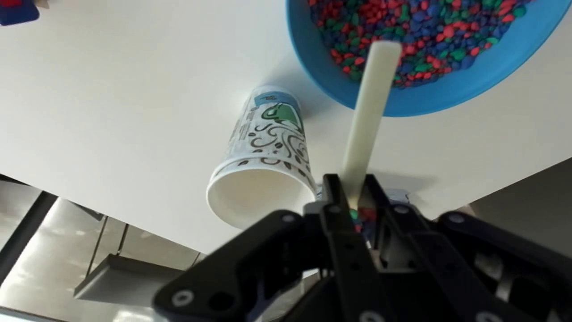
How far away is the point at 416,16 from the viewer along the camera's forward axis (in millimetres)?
238

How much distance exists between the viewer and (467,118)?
345 mm

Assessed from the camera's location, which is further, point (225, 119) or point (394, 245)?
point (225, 119)

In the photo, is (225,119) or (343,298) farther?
(225,119)

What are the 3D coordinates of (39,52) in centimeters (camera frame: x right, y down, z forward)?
(-23.5, -10.4, 31.0)

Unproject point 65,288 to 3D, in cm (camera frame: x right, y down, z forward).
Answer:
(-171.7, 96.8, 252.1)

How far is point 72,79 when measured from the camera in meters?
0.331

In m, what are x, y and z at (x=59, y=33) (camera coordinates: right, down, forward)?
(-0.207, -0.116, 0.296)

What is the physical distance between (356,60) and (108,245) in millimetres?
2216

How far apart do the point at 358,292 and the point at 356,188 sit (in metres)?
0.087

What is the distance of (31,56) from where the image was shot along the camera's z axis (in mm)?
314

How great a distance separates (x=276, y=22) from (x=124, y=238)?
1944mm

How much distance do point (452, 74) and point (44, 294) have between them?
3.330 meters

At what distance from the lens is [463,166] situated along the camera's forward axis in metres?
0.397

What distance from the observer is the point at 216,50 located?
0.993 feet

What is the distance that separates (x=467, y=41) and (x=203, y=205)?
1.249ft

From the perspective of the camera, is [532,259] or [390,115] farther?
[390,115]

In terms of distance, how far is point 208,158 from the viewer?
408 millimetres

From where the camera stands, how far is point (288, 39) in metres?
0.292

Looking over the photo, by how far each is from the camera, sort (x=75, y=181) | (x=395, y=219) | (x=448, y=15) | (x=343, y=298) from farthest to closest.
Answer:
1. (x=75, y=181)
2. (x=448, y=15)
3. (x=395, y=219)
4. (x=343, y=298)

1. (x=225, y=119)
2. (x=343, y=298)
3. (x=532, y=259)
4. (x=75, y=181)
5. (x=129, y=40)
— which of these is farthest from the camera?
(x=75, y=181)

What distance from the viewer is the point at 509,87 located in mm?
316

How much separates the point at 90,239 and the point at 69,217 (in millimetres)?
222
